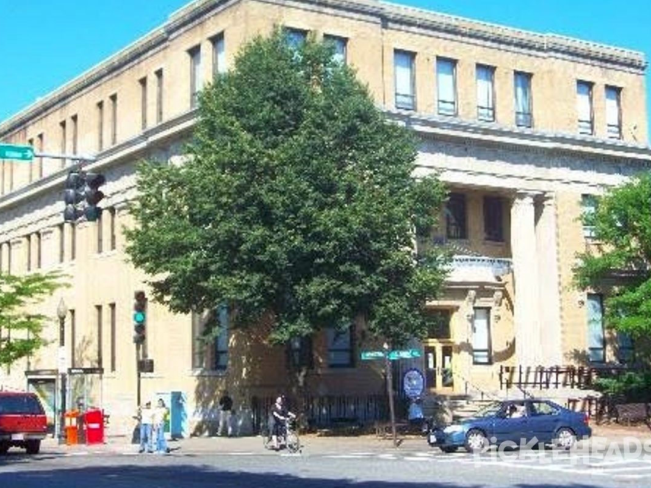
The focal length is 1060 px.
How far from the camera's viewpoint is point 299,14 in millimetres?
40343

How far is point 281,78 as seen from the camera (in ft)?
110

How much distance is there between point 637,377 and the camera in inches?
1652

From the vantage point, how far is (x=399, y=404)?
38940 millimetres

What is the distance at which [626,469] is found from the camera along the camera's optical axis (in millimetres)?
21599

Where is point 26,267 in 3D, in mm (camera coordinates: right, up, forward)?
(-16459, -1293, 58330)

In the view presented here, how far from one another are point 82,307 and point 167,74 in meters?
13.2

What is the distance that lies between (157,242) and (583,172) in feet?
72.2

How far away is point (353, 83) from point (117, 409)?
20.1m

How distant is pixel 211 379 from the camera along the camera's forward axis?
39.8 meters

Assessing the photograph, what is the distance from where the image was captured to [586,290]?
151 ft

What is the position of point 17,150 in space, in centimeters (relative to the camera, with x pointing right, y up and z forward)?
(-569, 173, 1956)

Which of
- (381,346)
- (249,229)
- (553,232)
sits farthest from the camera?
(553,232)

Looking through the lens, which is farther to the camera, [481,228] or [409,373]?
[481,228]

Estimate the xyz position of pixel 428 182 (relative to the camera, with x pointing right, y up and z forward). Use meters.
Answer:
(3.32, 2.01, 34.35)

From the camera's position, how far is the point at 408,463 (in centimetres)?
2388

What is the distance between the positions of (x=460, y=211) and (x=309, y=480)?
91.1 ft

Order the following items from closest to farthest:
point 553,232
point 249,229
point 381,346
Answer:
point 249,229
point 381,346
point 553,232

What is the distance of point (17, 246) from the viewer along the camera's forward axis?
5930 centimetres

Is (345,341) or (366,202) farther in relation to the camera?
(345,341)

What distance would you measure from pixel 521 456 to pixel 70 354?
3103 cm

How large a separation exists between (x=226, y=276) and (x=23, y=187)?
28517mm

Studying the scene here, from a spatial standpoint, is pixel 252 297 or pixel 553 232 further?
pixel 553 232
